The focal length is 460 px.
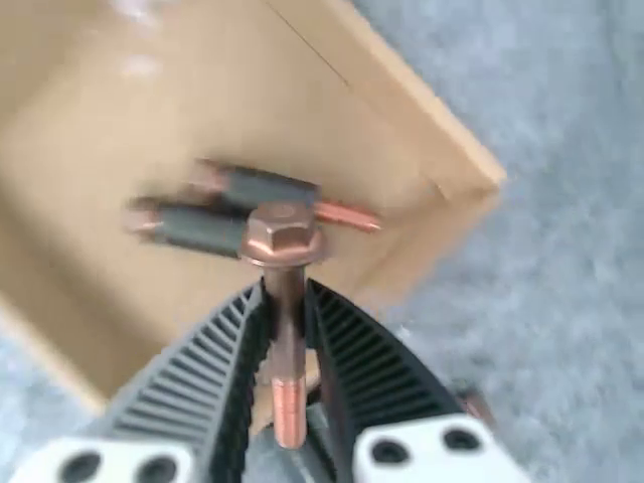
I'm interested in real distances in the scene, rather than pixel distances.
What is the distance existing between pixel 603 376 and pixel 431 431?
0.135 metres

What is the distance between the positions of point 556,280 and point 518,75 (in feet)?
0.240

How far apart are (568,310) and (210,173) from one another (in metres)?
0.138

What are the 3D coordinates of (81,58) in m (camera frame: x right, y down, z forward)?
(-0.079, -0.061, 0.156)

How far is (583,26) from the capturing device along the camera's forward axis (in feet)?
0.486

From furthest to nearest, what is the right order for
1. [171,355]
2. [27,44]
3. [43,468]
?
[27,44] > [171,355] > [43,468]

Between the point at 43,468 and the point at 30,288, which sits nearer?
the point at 43,468

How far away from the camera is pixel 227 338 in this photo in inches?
3.97

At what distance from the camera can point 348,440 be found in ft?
0.262

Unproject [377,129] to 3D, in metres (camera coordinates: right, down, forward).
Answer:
(0.022, -0.038, 0.160)

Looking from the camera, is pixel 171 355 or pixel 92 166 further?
pixel 92 166

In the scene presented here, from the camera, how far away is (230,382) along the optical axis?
3.56 inches

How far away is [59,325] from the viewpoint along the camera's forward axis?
0.148m

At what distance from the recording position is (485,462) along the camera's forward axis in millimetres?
69

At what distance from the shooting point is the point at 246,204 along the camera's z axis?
15.8 centimetres

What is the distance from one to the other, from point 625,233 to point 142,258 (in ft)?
0.569

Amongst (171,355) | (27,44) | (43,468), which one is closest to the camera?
(43,468)

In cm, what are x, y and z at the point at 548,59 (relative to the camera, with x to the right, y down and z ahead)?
(7.7, -5.8, 15.0)

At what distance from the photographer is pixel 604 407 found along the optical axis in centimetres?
17.5

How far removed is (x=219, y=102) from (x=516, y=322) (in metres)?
0.133

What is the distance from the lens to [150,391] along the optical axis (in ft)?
0.290

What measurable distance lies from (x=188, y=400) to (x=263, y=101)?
106 mm
